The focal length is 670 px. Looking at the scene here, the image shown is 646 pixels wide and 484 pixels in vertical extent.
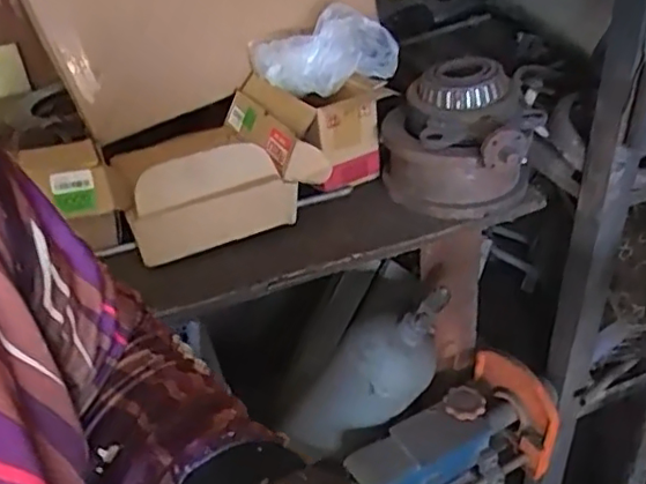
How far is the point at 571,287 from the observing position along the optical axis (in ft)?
3.25

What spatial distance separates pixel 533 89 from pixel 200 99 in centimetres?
55.7

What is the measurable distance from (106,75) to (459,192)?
0.64 meters

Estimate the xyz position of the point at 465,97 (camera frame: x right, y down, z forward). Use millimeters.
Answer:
(195, -199, 909)

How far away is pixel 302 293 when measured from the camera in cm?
129.7

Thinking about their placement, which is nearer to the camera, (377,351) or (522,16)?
(377,351)

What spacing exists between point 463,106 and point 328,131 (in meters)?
0.20

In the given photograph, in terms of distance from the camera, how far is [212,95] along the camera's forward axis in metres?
1.16

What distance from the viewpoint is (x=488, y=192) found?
0.93 metres

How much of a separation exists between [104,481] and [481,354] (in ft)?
3.21

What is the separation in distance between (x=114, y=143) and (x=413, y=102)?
0.52 m

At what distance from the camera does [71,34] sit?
1.12 m

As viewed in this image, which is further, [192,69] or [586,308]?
[192,69]

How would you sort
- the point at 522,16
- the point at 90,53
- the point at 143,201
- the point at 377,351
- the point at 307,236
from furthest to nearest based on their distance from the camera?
the point at 522,16
the point at 90,53
the point at 377,351
the point at 307,236
the point at 143,201

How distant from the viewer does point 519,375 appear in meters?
1.14

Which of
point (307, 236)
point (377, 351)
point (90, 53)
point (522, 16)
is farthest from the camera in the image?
point (522, 16)

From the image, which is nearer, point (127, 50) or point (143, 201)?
point (143, 201)

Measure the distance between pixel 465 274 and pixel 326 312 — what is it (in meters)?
0.32

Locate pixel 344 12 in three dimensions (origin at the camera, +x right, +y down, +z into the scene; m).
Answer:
(0.034, -0.350, 1.015)

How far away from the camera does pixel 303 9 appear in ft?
3.60

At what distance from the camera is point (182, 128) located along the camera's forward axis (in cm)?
114.7

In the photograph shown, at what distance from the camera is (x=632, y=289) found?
1.21m

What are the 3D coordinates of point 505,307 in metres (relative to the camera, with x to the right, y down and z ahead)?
(0.397, 0.143, 1.434)
